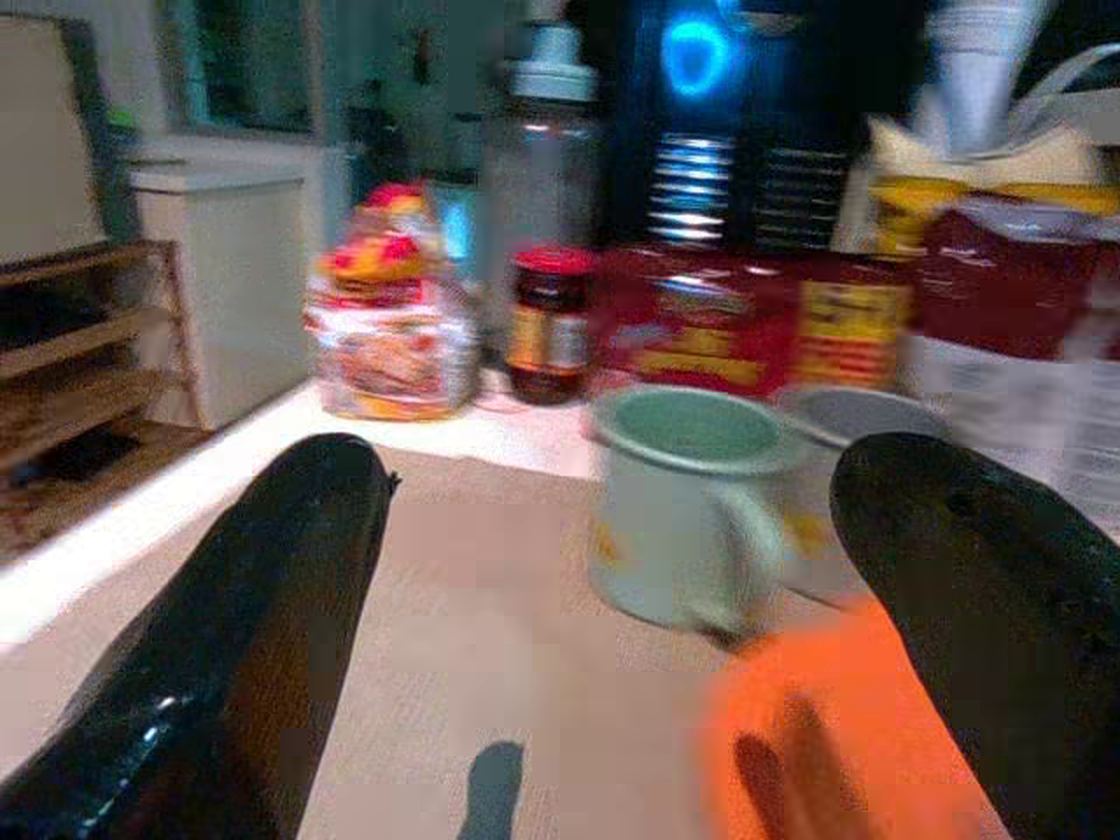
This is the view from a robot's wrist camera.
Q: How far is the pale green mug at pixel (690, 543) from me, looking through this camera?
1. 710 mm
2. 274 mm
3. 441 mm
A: 2
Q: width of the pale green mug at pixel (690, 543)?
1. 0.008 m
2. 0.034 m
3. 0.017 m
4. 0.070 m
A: 4
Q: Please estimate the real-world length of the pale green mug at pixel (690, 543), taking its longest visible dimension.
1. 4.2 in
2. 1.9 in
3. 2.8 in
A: 1
